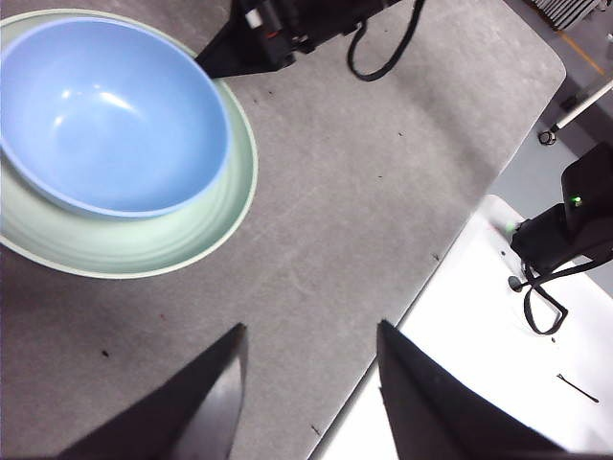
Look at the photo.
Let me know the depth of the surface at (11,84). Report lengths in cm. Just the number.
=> 27.3
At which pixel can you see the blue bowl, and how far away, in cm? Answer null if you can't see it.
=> (105,116), 32.8 cm
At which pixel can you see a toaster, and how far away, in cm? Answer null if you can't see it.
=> null
